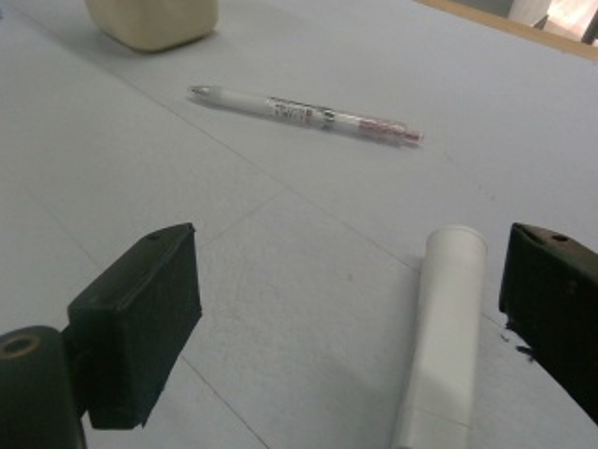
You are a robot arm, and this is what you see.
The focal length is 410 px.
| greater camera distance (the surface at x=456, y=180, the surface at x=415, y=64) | the surface at x=415, y=64 |
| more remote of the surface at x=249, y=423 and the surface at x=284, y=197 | the surface at x=284, y=197 |
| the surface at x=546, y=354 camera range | 8cm |
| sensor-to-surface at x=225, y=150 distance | 23cm |
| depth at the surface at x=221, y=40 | 33cm |
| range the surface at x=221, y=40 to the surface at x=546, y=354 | 32cm |
